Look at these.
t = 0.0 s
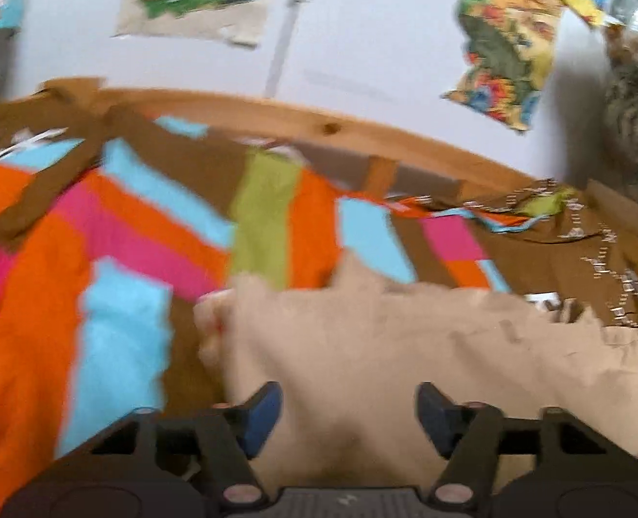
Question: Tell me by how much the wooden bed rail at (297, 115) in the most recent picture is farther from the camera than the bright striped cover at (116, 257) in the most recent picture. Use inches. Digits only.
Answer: 11.0

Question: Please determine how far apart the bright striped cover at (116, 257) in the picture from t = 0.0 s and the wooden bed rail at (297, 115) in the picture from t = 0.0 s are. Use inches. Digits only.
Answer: 14.9

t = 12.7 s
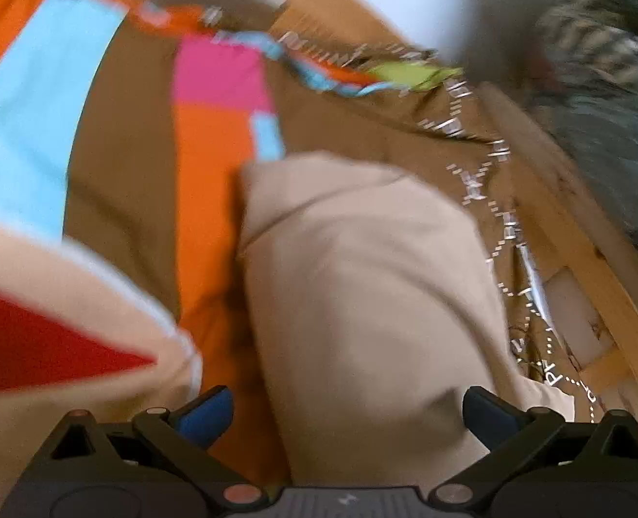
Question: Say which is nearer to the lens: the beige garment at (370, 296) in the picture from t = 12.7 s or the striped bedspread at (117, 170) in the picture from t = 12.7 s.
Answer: beige garment

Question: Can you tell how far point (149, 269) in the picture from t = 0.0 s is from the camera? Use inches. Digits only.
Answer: 11.0

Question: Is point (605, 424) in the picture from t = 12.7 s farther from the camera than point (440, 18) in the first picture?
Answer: no

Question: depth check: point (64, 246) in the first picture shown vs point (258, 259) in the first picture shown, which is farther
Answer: point (258, 259) in the first picture shown

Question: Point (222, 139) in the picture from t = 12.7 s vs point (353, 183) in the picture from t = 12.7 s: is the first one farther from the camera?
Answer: yes

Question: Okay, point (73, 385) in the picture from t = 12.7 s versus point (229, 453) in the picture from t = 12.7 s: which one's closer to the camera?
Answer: point (73, 385) in the picture from t = 12.7 s

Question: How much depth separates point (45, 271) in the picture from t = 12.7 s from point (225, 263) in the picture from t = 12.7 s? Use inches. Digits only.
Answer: 2.8

